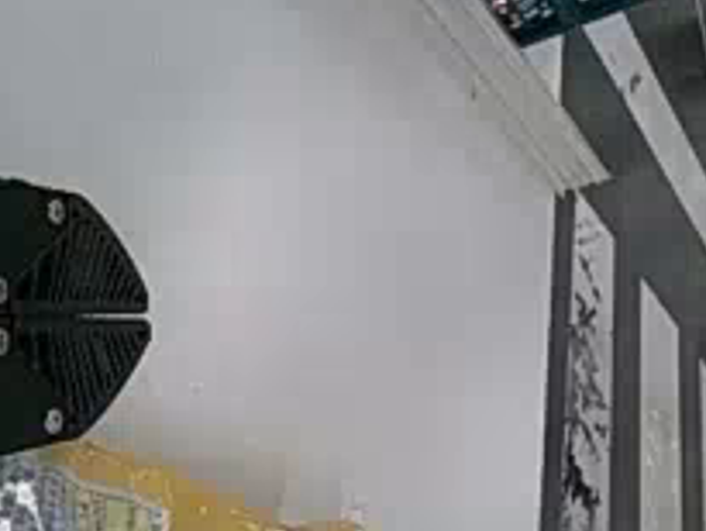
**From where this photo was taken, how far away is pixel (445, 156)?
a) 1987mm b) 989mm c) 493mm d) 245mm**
c)

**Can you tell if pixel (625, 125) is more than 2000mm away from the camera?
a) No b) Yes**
b)

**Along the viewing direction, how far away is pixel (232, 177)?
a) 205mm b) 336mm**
b)

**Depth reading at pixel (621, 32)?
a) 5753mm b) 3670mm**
b)

